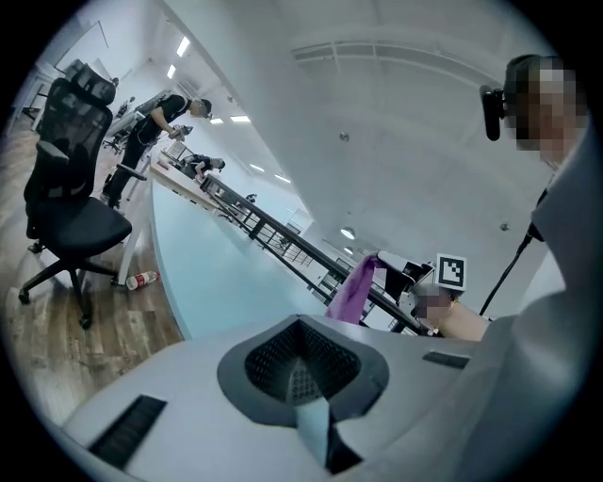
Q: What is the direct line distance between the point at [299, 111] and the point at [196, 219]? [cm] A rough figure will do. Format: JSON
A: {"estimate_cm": 293}
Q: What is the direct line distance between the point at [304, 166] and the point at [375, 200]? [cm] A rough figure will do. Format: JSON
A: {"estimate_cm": 224}
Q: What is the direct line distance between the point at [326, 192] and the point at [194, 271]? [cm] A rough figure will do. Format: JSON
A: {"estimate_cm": 482}
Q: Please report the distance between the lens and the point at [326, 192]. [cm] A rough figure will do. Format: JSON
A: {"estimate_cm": 466}
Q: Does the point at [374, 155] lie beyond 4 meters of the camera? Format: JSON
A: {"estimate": false}
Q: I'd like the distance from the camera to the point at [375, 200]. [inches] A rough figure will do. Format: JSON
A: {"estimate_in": 148}
